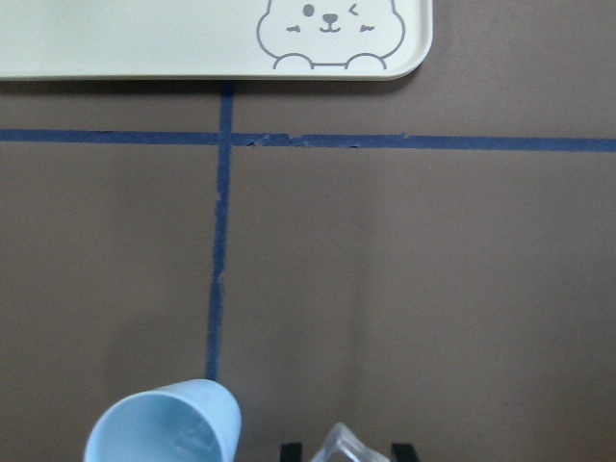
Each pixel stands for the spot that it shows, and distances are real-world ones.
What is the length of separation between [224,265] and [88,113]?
0.163m

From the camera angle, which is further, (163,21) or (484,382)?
(163,21)

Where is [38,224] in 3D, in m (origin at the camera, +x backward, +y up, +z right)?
(-0.341, 0.004, -0.208)

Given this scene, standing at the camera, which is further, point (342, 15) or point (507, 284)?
point (342, 15)

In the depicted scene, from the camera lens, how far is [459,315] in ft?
1.032

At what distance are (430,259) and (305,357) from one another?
11.4 centimetres

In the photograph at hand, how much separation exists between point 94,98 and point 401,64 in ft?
0.787

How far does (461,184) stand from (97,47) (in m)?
0.302

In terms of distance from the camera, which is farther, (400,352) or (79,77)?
(79,77)

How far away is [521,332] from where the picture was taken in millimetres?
311

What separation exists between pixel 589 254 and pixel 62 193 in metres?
0.392

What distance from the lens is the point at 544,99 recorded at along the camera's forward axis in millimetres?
328

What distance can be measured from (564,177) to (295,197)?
0.196 metres

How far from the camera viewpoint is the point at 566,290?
1.024 ft

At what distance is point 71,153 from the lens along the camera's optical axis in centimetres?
34.6

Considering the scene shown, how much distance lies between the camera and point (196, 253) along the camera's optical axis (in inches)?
13.03

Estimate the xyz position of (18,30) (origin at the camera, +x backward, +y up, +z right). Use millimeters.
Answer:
(-359, 162, -236)

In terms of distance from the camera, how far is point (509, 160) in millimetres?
325

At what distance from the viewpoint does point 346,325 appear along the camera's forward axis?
0.318 meters

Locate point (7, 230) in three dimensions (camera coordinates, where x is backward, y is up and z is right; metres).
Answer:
(-0.342, -0.001, -0.233)

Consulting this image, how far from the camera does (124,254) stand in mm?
334
